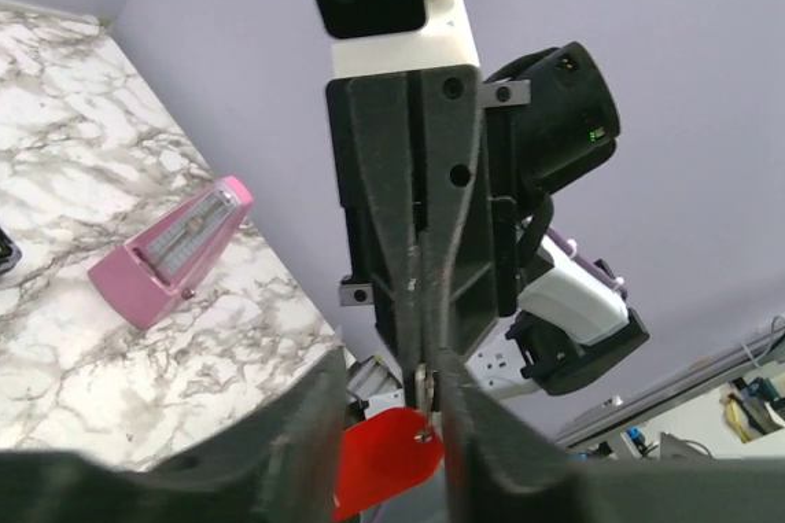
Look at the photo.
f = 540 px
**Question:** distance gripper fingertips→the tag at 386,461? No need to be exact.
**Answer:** About 3 cm from the tag at 386,461.

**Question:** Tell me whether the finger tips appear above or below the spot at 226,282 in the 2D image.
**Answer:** In the 2D image, the finger tips are below the spot at 226,282.

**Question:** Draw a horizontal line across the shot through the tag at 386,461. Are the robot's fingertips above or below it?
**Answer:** The robot's fingertips appear above the tag at 386,461 in the shot.

